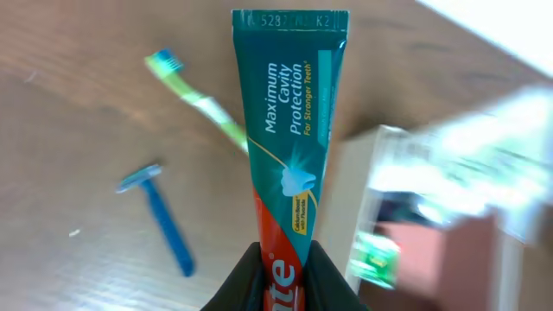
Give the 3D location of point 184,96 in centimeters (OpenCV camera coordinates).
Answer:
(-10.3, -6.6, 30.8)

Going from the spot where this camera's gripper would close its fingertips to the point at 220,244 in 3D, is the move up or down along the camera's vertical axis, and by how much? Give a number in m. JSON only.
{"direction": "down", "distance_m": 0.060}

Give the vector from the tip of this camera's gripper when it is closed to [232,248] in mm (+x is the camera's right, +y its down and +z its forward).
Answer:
(-49, 64, 202)

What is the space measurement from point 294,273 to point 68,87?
0.307 metres

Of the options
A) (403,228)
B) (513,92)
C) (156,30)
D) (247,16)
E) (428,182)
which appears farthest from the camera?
(513,92)

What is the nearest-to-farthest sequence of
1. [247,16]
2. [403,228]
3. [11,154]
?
[247,16]
[11,154]
[403,228]

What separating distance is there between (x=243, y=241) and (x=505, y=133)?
24.7cm

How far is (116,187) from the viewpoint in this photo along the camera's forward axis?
0.272m

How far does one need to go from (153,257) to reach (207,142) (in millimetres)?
128

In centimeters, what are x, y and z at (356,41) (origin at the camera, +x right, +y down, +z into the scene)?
(11.0, -16.4, 39.7)

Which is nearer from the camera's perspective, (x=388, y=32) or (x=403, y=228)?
(x=403, y=228)

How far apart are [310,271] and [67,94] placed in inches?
12.14

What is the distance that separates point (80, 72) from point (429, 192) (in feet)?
1.177

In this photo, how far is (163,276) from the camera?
0.273 m

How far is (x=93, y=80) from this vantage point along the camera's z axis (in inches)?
11.08

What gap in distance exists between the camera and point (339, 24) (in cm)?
6.1

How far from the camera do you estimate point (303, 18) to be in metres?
0.062

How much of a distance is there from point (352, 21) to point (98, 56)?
32.5 centimetres

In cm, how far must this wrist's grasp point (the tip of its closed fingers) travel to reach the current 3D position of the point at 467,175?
16.8

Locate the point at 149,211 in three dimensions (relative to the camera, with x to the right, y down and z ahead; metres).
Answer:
(-0.128, 0.055, 0.278)

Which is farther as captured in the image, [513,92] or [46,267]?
[513,92]

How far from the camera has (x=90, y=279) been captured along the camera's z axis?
0.253 meters

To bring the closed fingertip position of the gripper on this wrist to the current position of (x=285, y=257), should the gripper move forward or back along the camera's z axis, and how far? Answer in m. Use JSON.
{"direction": "back", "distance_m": 0.023}

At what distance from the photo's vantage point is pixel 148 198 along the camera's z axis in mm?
280

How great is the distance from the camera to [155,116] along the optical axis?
295 millimetres

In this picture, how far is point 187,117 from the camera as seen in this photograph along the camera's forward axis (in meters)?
0.306
